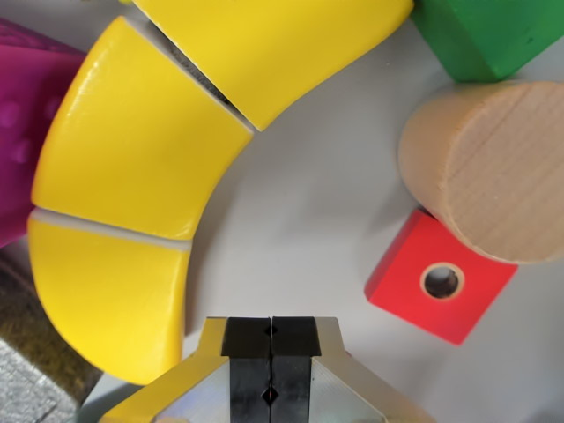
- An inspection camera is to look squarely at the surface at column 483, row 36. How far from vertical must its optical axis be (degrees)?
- 9 deg
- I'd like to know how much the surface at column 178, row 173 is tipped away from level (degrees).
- 19 deg
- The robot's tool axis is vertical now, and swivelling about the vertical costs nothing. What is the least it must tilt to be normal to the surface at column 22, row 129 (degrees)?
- 83 deg
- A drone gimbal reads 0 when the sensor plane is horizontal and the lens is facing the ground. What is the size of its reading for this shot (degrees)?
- 16 deg
